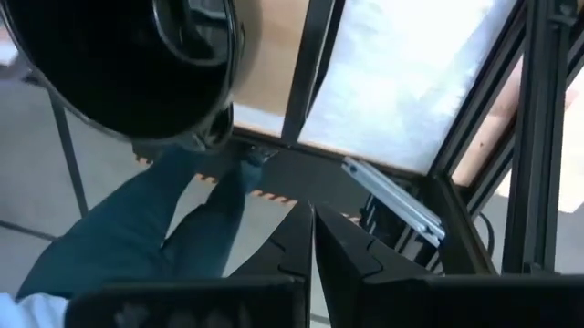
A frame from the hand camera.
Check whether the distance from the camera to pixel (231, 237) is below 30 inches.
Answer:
No.
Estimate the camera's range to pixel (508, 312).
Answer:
1.4 inches.
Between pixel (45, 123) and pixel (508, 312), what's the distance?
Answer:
85.7 inches.
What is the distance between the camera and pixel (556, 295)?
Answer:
1.4 inches.
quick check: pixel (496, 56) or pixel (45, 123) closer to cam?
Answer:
Pixel (496, 56).
